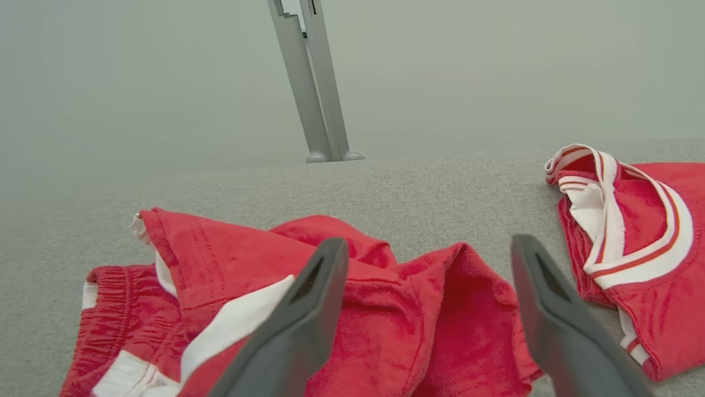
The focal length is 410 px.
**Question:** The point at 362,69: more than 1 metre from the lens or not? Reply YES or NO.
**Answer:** NO

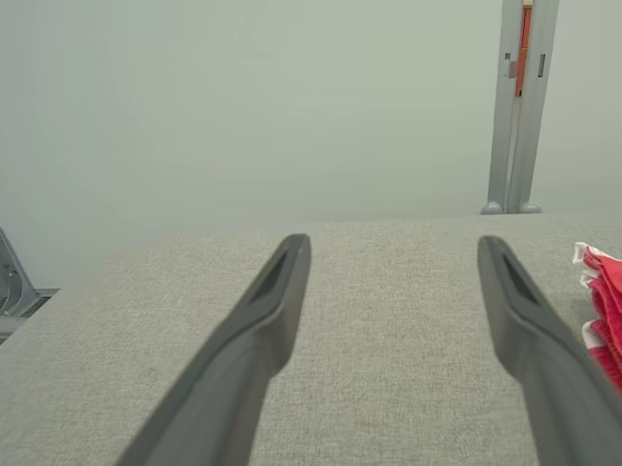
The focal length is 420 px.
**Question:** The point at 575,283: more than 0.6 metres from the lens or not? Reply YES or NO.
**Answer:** NO

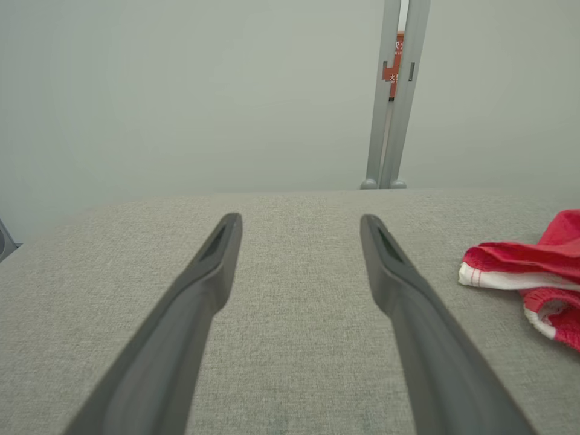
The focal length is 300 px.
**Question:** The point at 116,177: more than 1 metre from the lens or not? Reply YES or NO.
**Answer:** NO

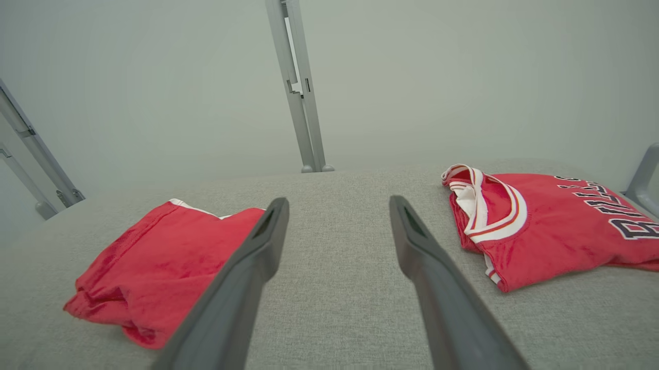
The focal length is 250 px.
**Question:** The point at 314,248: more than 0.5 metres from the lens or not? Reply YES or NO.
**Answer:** NO

